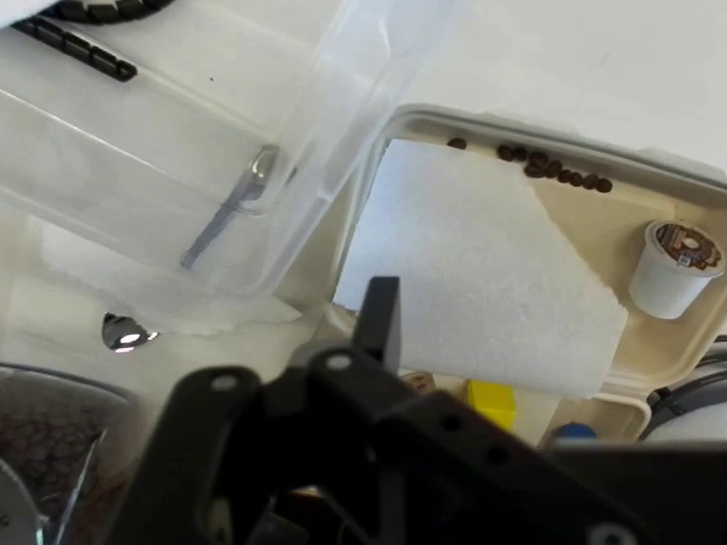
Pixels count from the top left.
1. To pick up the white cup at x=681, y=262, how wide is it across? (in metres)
0.040 m
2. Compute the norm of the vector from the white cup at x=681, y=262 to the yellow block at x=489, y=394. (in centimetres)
15.6 cm
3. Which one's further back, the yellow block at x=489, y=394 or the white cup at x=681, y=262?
the yellow block
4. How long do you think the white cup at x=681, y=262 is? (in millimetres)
59 mm
